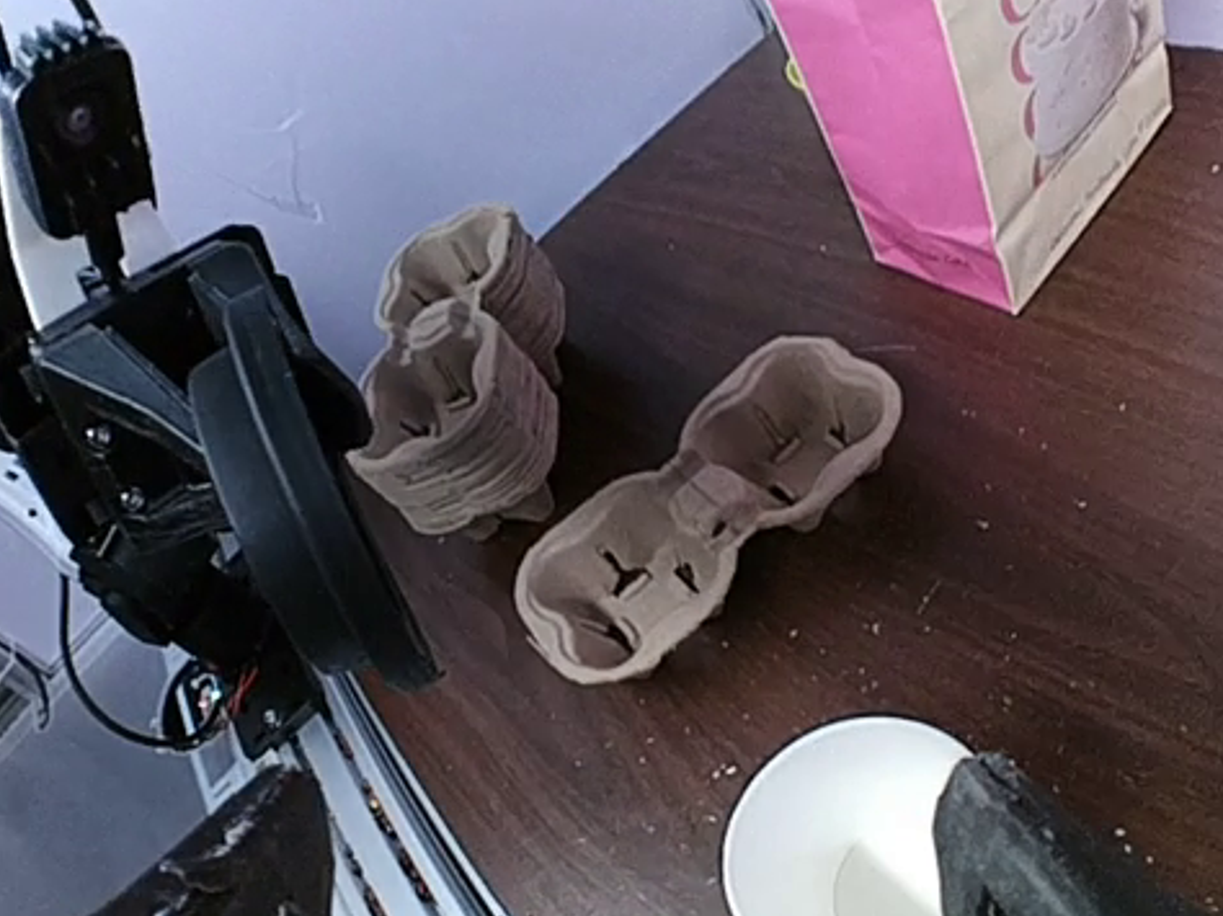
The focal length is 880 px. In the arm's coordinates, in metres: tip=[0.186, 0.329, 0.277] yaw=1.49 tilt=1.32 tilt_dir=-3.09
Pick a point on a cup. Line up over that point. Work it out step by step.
Cup: pixel (808, 819)
Spot straight below the gripper: below the picture
Error right in the picture: about -0.027 m
Error up in the picture: about 0.056 m
Picture right, in the arm's axes = (cos(yaw), sin(yaw)) = (cos(1.49), sin(1.49)) = (0.081, 0.997)
Picture up, in the arm's axes = (-sin(yaw), cos(yaw)) = (-0.997, 0.081)
Move = error right * picture right + error up * picture up = -0.027 * (0.081, 0.997) + 0.056 * (-0.997, 0.081) = (-0.058, -0.022) m
Goal = tip + move = (0.186, 0.329) + (-0.058, -0.022) = (0.128, 0.307) m
Distance to move = sqrt((-0.058)^2 + (-0.022)^2) = 0.062 m
Lined up before the move (within 0.02 m)? 0.062 >= 0.02, so no
